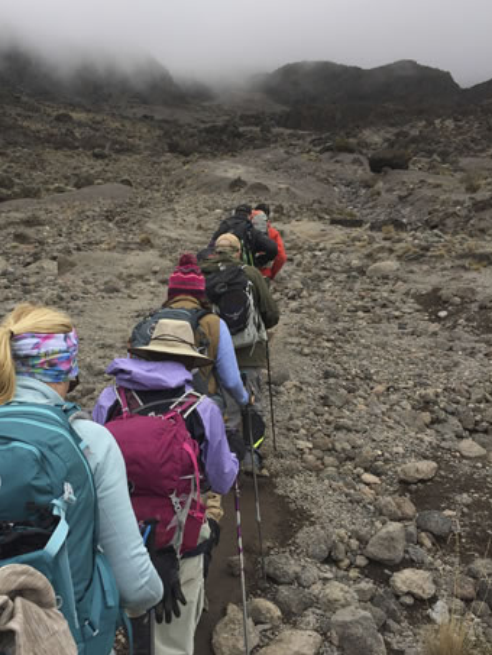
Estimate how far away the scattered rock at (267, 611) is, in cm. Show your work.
Edges: (248, 611), (281, 611)
True size ≈ 20.6 cm
Size in the image = 281 - 248 = 33 px
Focal length ≈ 550 px
Depth = focal length · true size / size in the image = 550 · 20.6 / 33 = 343.3 cm
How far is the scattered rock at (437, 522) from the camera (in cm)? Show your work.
Edges: (416, 524), (453, 524)
True size ≈ 27.8 cm
Size in the image = 453 - 416 = 37 px
Depth = focal length · true size / size in the image = 550 · 27.8 / 37 = 413.2 cm
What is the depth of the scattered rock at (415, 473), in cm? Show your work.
Edges: (397, 473), (437, 470)
True size ≈ 35.7 cm
Size in the image = √((437 - 397)² + (473 - 470)²) = 40 px
Depth = focal length · true size / size in the image = 550 · 35.7 / 40 = 490.9 cm
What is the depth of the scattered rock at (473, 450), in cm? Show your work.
Edges: (458, 450), (486, 450)
True size ≈ 27.1 cm
Size in the image = 486 - 458 = 28 px
Depth = focal length · true size / size in the image = 550 · 27.1 / 28 = 532.3 cm
